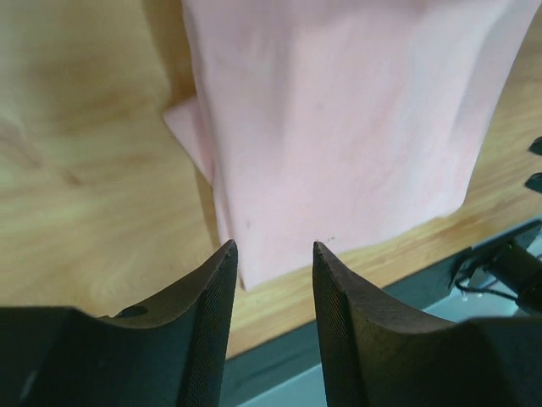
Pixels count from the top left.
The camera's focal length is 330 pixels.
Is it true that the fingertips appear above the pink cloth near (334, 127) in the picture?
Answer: No.
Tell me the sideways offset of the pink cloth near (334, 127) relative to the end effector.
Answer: 3.5 centimeters to the right to line up with the pink cloth near (334, 127).
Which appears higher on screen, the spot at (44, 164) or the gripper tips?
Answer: The spot at (44, 164) is higher in the shot.
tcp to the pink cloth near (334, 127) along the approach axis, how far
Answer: 8.3 centimeters forward.
